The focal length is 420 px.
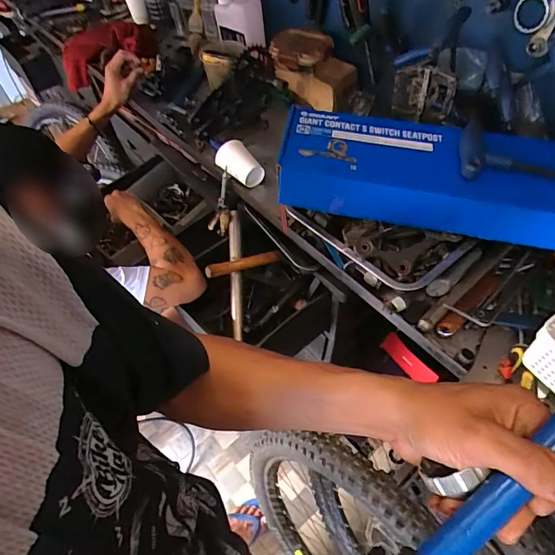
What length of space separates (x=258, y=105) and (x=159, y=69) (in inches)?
13.80

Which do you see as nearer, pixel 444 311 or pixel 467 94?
pixel 444 311

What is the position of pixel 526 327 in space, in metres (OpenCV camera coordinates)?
(0.373, 0.074, 0.626)

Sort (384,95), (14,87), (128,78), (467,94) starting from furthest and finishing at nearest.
(14,87) > (128,78) > (384,95) > (467,94)

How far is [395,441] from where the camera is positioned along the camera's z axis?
317 millimetres

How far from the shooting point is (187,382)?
0.382 meters

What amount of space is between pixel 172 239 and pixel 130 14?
89.1 centimetres

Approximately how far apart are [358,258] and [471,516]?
418mm

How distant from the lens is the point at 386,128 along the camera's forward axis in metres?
0.655

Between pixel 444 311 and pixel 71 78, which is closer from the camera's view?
pixel 444 311

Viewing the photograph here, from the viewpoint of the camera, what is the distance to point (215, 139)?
944 mm

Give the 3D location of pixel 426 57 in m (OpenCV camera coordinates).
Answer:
(0.260, -0.384, 0.732)

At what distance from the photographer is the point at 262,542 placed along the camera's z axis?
1.198 metres

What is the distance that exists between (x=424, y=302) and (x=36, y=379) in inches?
23.24

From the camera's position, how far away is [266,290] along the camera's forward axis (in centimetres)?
98.7

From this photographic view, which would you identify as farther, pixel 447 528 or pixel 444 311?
pixel 444 311

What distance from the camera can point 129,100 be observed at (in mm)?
1041

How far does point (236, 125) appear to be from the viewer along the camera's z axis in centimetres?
98.9

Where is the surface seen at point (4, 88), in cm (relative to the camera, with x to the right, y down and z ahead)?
(-149.0, -103.1, 228.3)

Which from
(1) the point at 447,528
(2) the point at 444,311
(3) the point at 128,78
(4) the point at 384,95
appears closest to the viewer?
(1) the point at 447,528

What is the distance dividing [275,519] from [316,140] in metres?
0.970

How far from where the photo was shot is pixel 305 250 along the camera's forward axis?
31.06 inches

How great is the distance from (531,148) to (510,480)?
1.866 feet
